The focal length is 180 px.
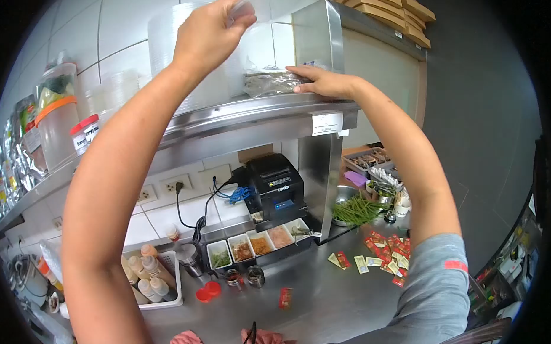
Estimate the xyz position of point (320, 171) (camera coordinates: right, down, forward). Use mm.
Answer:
(197, -3, 781)

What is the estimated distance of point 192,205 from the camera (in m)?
0.634

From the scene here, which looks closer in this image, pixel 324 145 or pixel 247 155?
pixel 247 155

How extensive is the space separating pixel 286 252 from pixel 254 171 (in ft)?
1.372

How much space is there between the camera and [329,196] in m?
0.643

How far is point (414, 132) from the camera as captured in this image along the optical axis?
202mm

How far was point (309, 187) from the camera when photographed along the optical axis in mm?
794

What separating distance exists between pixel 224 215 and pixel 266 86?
576mm

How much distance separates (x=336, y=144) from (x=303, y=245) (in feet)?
1.517

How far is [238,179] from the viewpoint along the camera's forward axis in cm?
64.8

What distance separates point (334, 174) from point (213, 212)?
0.492 meters

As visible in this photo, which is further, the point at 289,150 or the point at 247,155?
the point at 289,150

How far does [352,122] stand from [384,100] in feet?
0.490

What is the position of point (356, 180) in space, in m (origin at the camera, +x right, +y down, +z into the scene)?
(0.564, 0.055, 1.185)

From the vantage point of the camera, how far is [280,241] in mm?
735

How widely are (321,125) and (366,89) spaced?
12.4 cm

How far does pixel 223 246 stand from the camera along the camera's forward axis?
73.3 centimetres

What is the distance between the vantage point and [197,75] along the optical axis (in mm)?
159

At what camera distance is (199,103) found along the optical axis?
0.977ft

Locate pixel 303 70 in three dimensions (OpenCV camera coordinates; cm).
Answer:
(6.0, -21.1, 33.3)
